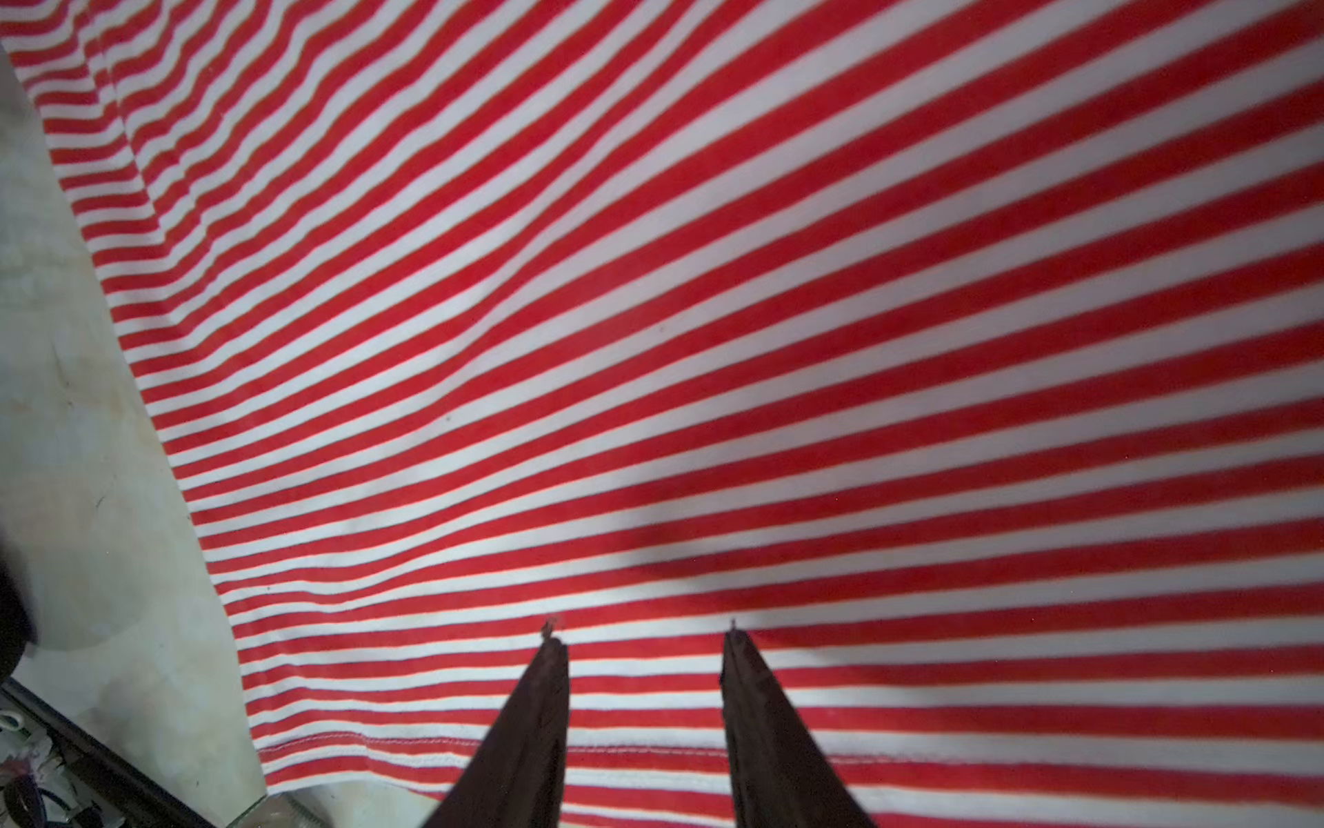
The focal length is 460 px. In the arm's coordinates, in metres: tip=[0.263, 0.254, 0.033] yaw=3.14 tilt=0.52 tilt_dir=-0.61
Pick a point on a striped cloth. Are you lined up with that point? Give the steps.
Striped cloth: at (641, 320)
Where the gripper would land: (679, 599)
Error right in the picture: about -0.009 m
Error up in the picture: about 0.063 m
Picture right, in the arm's axes = (cos(yaw), sin(yaw)) = (cos(3.14), sin(3.14)) = (-1.000, 0.002)
Picture up, in the arm's axes = (-sin(yaw), cos(yaw)) = (-0.002, -1.000)
Move = error right * picture right + error up * picture up = -0.009 * (-1.000, 0.002) + 0.063 * (-0.002, -1.000) = (0.009, -0.063) m
New position = tip + move = (0.263, 0.254) + (0.009, -0.063) = (0.272, 0.191) m
Length of the move = sqrt(0.009^2 + (-0.063)^2) = 0.064 m
Lined up (within 0.02 m)? 0.064 >= 0.02, so no
